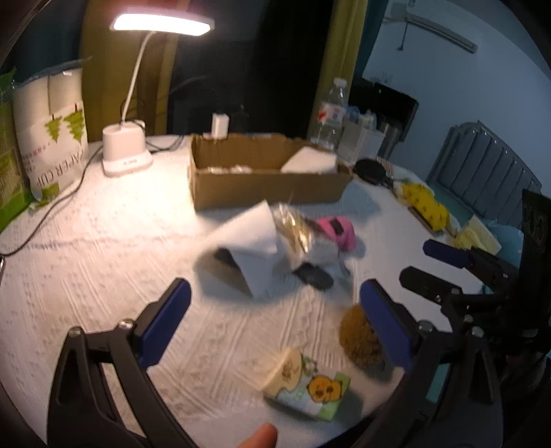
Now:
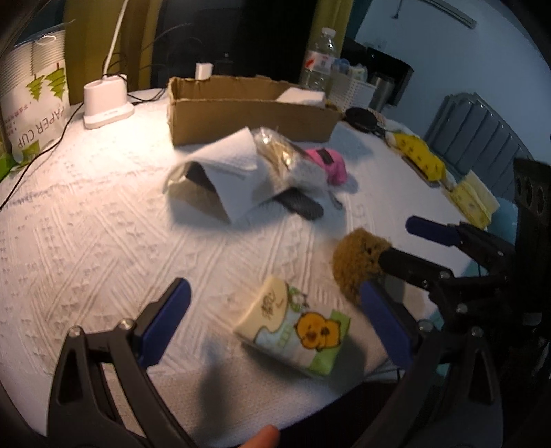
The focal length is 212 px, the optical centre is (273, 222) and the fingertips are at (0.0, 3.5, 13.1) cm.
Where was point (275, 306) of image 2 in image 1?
[293, 372]
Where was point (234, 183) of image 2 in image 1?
[256, 263]
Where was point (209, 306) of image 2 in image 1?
[237, 369]
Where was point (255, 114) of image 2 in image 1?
[272, 183]
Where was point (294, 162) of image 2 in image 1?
[310, 244]
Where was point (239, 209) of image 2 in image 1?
[260, 286]
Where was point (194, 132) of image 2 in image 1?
[215, 199]
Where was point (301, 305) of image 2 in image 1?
[312, 371]
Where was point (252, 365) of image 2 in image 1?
[272, 412]
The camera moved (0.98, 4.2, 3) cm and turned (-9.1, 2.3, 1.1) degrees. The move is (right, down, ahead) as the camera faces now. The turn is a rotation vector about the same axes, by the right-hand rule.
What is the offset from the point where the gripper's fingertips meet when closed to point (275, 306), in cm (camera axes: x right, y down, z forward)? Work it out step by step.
In image 1: (293, 372)
Lens distortion: too large to triangulate
Depth by eye ≈ 11.9 cm
Right of the camera ≈ 0.1 cm
Down from the camera ≈ 5.0 cm
Offset = (right, down, depth) - fingertips = (0.1, 5.0, 11.9) - (0.0, 3.5, 13.1) = (0.1, 1.5, -1.2) cm
Between the fingers? maybe
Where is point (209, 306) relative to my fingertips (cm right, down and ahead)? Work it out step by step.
In image 1: (237, 369)
Lens distortion: large, but it has little effect on this depth
With the camera's turn undone = (237, 369) rotated by (9.1, -2.3, -1.1) degrees = (234, 325)
Shift in x = 234 - 209 = 25 px
Pixels from centre = 234 - 273 = -39 px
Depth = (focal length * move right - pixels from centre * move ahead) / shift = (212 * 0.98 - (-39) * 3) / 25 = (207.76 - (-117)) / 25 = 324.76 / 25 = 13.0 cm
Right of the camera ≈ -4.4 cm
Down from the camera ≈ 5.7 cm
Offset = (right, down, depth) - fingertips = (-4.4, 5.7, 13.0) - (0.0, 3.5, 13.1) = (-4.4, 2.2, -0.1) cm
Between the fingers? no
